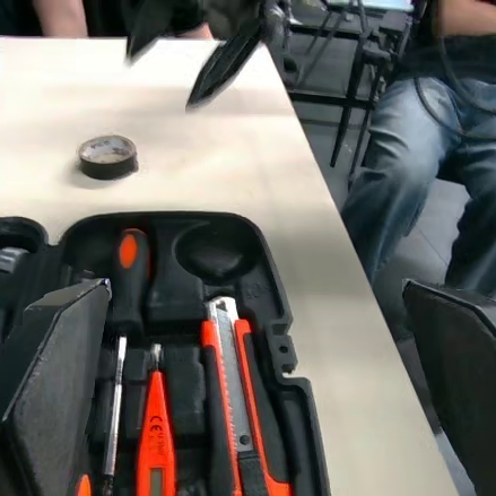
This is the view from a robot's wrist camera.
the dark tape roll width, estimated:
2.0 inches
